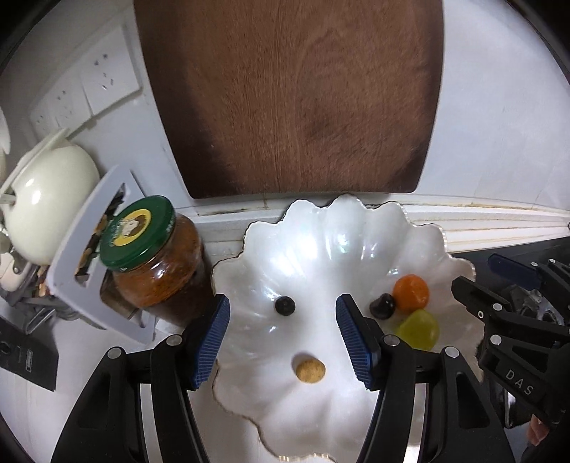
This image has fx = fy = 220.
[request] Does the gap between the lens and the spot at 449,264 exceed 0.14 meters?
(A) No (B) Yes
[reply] (B) Yes
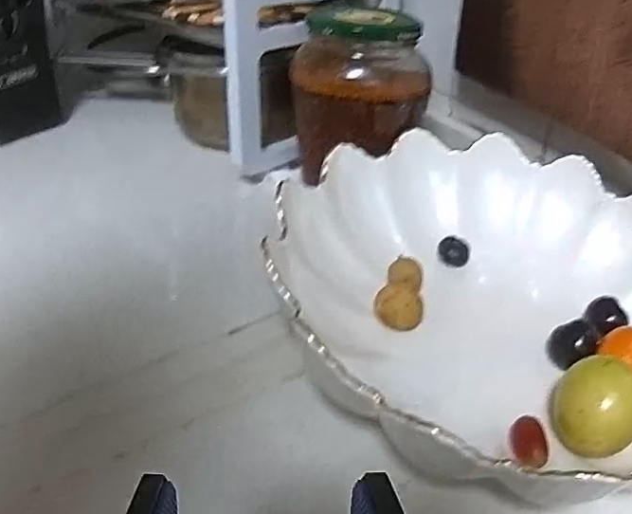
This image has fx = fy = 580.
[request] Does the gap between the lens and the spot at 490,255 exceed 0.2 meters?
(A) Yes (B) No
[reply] (A) Yes
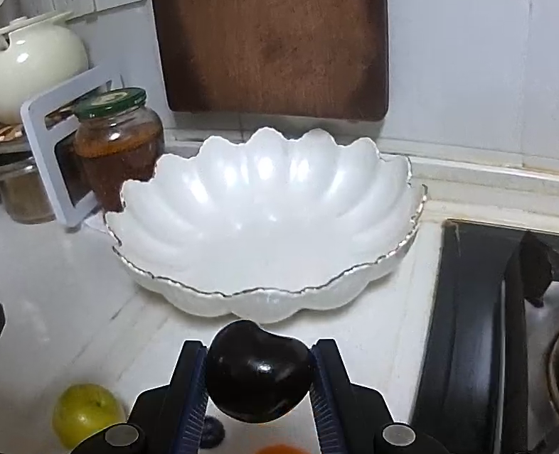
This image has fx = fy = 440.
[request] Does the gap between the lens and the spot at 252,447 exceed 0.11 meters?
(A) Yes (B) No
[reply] (A) Yes
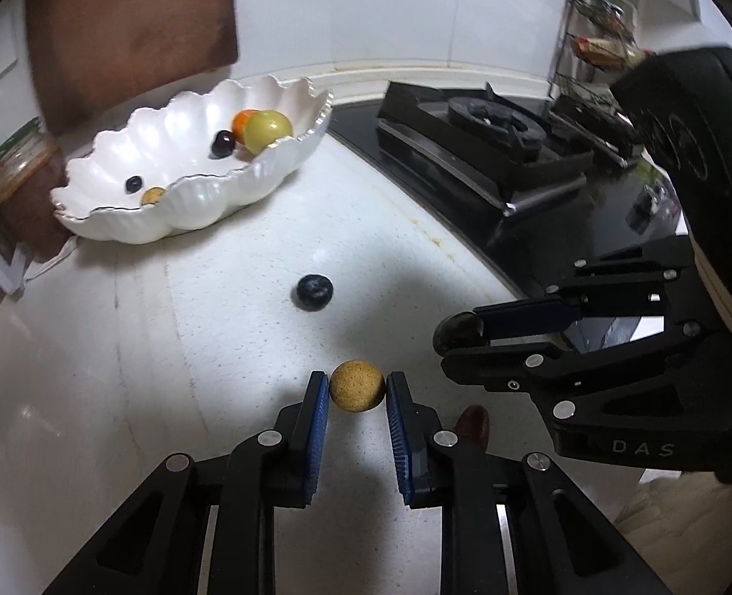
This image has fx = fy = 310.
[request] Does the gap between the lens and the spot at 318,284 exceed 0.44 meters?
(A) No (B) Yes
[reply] (A) No
